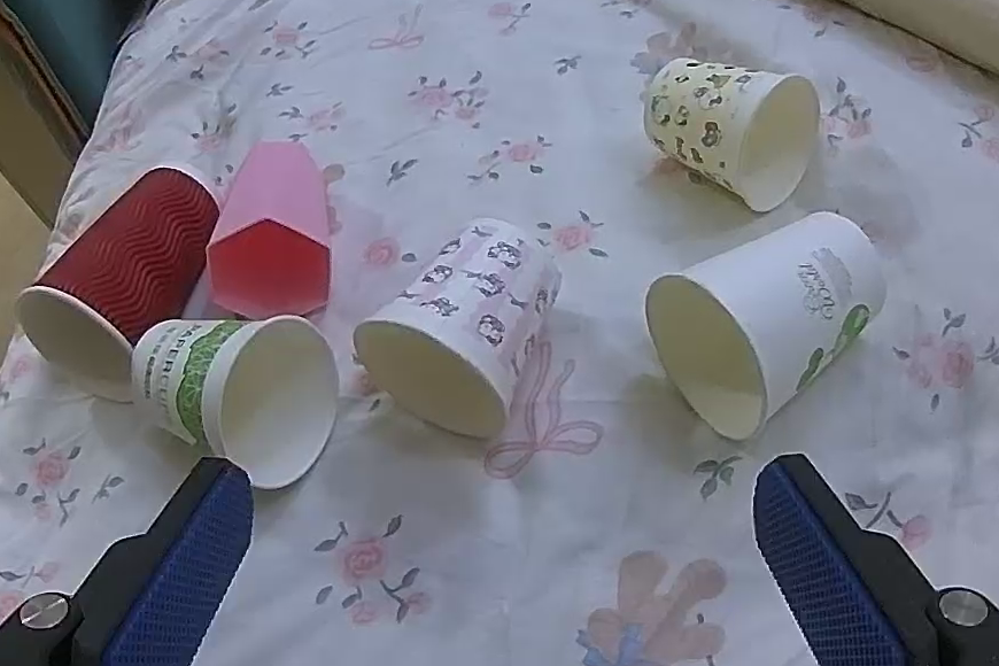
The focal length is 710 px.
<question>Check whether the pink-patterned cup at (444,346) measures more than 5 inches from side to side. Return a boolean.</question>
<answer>false</answer>
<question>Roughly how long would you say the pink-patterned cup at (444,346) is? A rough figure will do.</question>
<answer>approx. 4 inches</answer>
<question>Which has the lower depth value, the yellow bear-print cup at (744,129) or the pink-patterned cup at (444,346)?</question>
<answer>the pink-patterned cup</answer>
